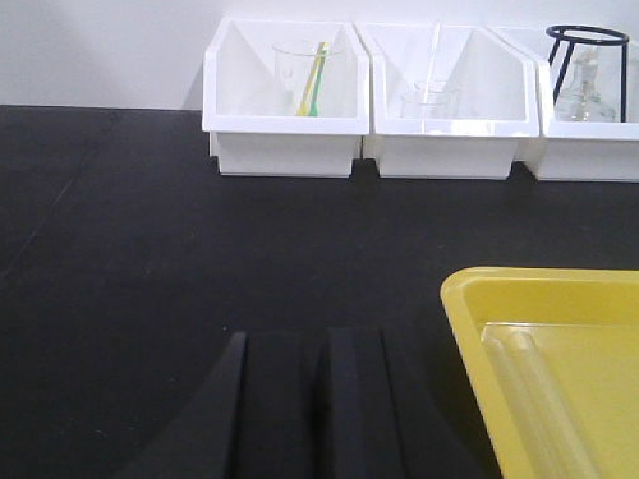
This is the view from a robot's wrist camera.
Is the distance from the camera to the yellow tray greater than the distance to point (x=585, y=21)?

No

